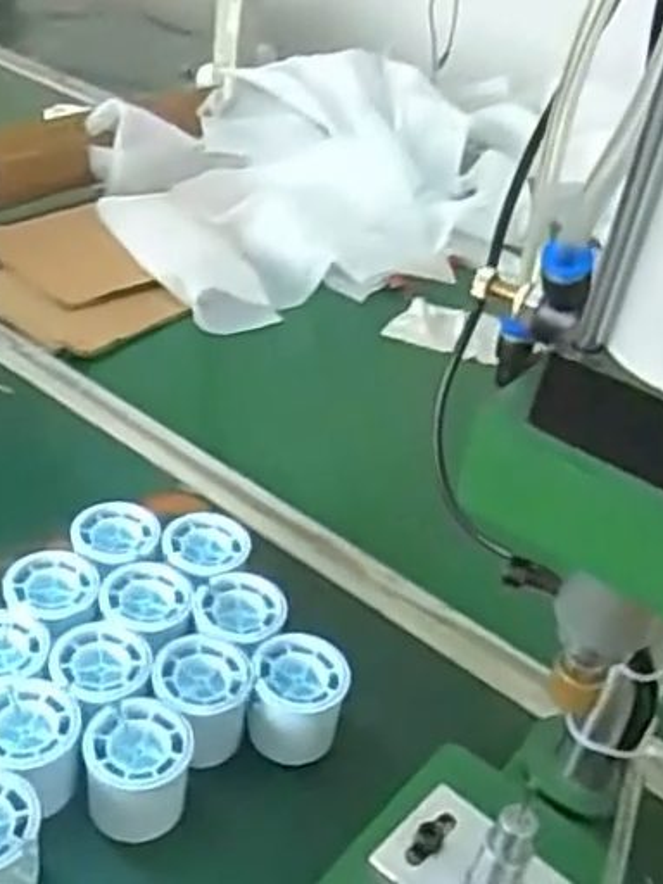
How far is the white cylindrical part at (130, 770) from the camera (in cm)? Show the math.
Edge pixels: (137, 696), (137, 843)
Physical size ≈ 7.8 cm
Size in the image = 843 - 696 = 147 px
Focal length ≈ 1010 px
Depth = focal length * physical size / size in the image = 1010 * 7.8 / 147 = 53.6 cm
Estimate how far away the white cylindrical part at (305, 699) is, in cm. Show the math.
Edge pixels: (297, 632), (297, 767)
Physical size ≈ 7.8 cm
Size in the image = 767 - 632 = 135 px
Depth = focal length * physical size / size in the image = 1010 * 7.8 / 135 = 58.4 cm
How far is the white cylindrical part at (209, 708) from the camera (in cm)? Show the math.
Edge pixels: (201, 634), (201, 769)
Physical size ≈ 7.7 cm
Size in the image = 769 - 634 = 135 px
Depth = focal length * physical size / size in the image = 1010 * 7.7 / 135 = 57.6 cm
